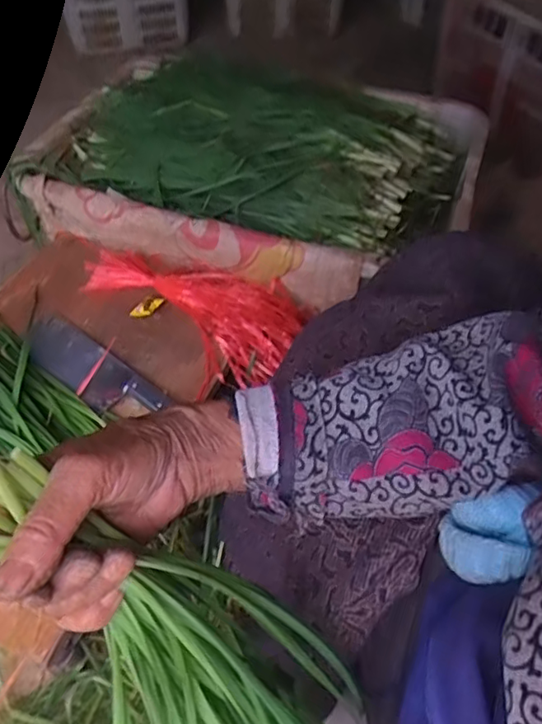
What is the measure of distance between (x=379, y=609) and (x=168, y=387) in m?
0.41

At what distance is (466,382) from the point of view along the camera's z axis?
0.34 metres

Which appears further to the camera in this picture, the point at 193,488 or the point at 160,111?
the point at 160,111

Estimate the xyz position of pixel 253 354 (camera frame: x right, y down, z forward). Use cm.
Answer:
(-2.3, -0.9, 74.6)

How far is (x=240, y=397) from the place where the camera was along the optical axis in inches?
13.32

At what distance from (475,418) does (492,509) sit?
0.06 meters

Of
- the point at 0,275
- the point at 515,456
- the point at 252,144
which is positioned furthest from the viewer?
the point at 0,275

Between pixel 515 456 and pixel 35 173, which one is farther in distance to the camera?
pixel 35 173

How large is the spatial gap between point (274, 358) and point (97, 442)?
49.0 cm

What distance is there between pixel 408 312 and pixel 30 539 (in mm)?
340

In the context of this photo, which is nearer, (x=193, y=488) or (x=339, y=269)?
(x=193, y=488)

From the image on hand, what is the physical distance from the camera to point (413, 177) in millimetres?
849

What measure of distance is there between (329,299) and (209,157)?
0.27 metres

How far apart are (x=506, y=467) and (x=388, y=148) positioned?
0.64 meters

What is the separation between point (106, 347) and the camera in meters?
0.74

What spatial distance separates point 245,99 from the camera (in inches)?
35.40

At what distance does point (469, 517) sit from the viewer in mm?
345

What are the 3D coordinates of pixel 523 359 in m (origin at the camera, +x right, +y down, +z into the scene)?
(0.142, -0.001, 0.320)

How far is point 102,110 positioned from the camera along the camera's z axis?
911mm

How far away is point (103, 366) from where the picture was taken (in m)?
0.71

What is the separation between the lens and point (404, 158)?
83.8cm

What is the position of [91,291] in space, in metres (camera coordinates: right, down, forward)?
(-0.257, -0.100, 0.814)

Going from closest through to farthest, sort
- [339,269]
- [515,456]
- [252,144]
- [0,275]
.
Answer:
1. [515,456]
2. [339,269]
3. [252,144]
4. [0,275]
